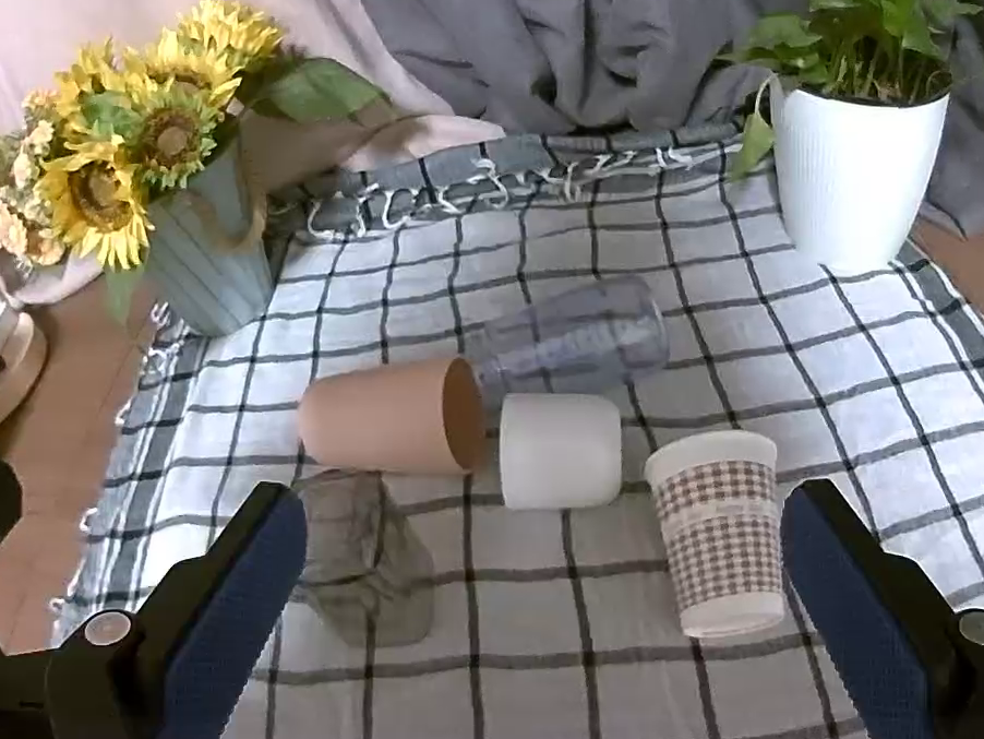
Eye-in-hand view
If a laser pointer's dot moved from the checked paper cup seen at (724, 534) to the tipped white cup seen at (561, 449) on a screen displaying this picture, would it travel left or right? left
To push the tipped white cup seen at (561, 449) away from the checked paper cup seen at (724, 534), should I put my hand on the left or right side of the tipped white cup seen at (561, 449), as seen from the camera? right
